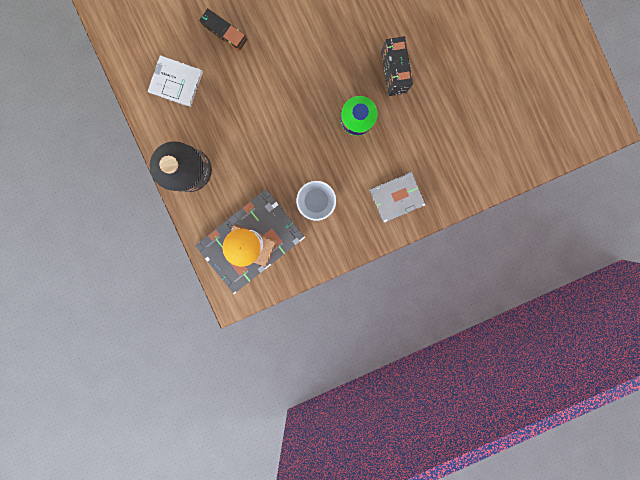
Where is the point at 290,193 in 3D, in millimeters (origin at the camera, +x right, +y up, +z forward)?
(-59, 93, 2205)

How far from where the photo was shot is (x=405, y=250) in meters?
2.836

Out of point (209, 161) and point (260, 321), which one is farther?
point (260, 321)

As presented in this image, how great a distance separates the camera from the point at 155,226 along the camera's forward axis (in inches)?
111.60

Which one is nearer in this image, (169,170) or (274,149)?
(169,170)

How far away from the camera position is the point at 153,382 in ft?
9.343

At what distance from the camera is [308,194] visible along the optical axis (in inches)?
86.64

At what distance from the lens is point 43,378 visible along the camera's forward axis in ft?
9.343

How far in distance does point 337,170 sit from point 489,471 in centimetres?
106.2

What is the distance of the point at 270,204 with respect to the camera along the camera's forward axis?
2.178 metres

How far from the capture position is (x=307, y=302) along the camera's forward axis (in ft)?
9.321

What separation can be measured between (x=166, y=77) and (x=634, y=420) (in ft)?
4.989

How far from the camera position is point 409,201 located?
2.177m

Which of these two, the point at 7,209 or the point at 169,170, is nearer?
the point at 169,170

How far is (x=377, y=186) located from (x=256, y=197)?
23.9cm

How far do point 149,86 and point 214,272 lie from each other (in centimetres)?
38.8

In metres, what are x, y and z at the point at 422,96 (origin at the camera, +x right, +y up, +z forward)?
(0.204, 0.285, 2.198)
